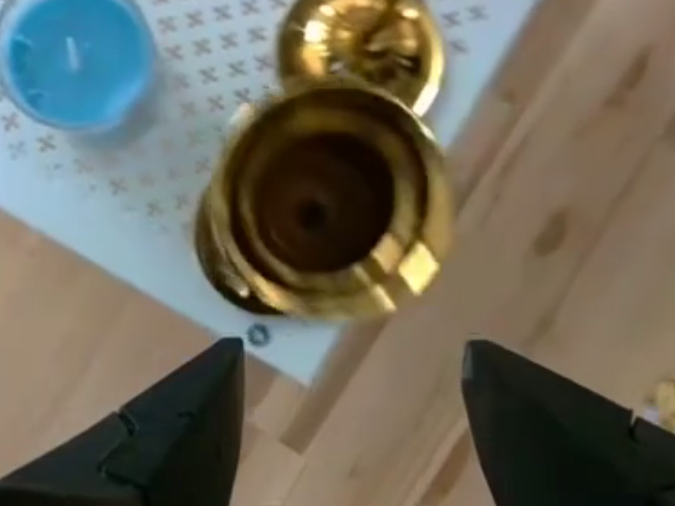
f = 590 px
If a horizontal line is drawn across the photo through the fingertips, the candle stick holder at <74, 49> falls above it.
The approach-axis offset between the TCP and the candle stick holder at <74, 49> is 0.11 meters.
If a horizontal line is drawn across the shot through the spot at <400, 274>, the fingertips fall below it.
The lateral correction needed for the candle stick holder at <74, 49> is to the left.
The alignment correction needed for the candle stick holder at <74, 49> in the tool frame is 0.09 meters left and 0.06 meters up.
